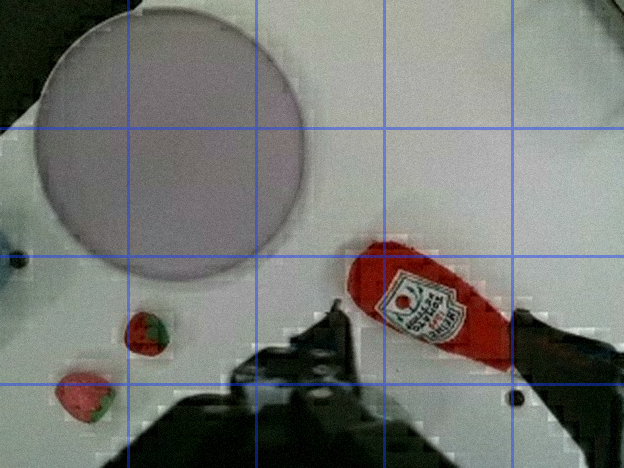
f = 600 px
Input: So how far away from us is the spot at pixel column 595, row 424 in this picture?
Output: I'd say 13.3 cm.
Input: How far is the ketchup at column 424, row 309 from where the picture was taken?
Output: Somewhere near 56.1 cm.
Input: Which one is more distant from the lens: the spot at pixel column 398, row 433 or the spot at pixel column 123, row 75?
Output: The spot at pixel column 123, row 75 is more distant.
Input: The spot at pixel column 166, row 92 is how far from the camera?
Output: The spot at pixel column 166, row 92 sits about 55.2 cm away.
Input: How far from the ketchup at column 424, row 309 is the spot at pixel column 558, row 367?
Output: 41.3 cm or so.
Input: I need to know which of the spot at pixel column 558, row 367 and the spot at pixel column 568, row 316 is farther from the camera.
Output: I'd go with the spot at pixel column 568, row 316.
